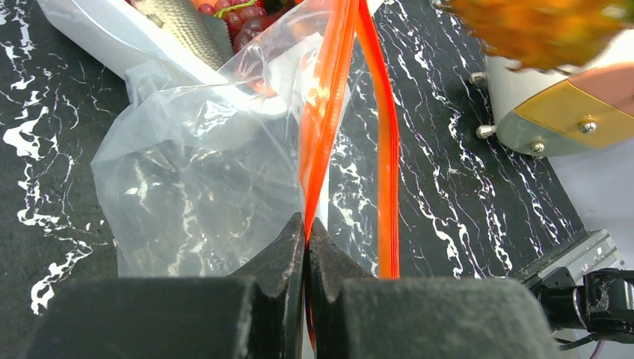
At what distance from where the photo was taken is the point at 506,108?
52.4 centimetres

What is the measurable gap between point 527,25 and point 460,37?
63.2 centimetres

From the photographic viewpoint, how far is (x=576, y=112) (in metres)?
0.488

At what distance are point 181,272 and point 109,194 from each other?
0.106 m

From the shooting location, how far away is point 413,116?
55.1 cm

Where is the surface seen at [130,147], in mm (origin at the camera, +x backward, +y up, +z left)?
(-332, 36, 187)

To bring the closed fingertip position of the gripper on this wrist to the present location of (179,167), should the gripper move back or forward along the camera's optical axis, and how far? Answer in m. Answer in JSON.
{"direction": "forward", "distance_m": 0.182}

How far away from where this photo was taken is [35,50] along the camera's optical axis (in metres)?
0.340

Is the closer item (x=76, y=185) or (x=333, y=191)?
(x=76, y=185)

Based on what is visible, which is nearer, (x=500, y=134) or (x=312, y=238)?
(x=312, y=238)

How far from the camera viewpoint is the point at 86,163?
32.4cm

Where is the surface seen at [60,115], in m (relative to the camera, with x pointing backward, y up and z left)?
(-0.329, 0.069, 0.259)

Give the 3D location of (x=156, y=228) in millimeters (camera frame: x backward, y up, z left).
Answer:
(-329, -47, 158)

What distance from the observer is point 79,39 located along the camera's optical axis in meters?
0.333

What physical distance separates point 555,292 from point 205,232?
0.525 meters

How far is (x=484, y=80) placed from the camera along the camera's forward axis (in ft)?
2.091

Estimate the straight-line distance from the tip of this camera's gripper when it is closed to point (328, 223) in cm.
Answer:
26.9

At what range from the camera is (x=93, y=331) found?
0.103 ft

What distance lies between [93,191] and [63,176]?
31mm

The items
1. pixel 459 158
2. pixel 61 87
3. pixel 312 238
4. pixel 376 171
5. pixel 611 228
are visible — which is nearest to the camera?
pixel 312 238

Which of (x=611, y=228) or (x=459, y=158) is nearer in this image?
(x=459, y=158)

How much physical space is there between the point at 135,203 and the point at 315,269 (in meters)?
0.300

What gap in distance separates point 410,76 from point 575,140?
0.301m

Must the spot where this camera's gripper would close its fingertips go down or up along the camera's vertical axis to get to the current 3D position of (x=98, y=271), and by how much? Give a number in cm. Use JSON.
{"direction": "down", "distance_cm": 6.4}

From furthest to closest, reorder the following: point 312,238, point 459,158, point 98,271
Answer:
point 459,158 → point 98,271 → point 312,238

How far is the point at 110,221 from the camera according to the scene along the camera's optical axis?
0.316m

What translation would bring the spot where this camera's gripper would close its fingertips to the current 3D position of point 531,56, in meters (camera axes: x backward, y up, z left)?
(-0.020, 0.086, -0.119)
